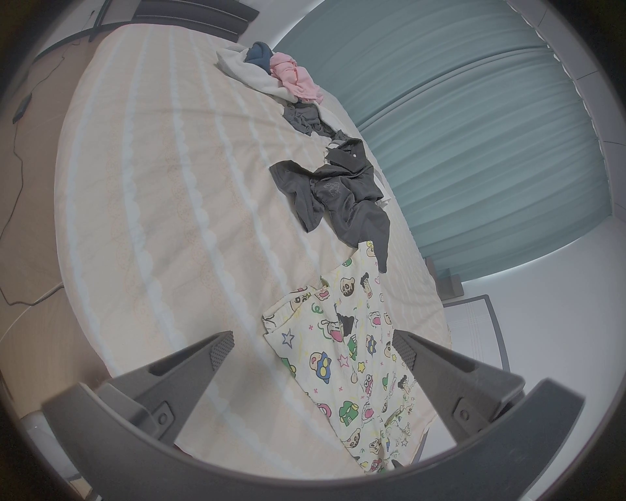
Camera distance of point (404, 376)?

Around 15.4 inches

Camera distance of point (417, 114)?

Around 38.7 inches

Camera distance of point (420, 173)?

Around 46.4 inches

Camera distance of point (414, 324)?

Around 22.7 inches

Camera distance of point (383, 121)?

Around 45.1 inches

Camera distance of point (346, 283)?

Around 12.9 inches

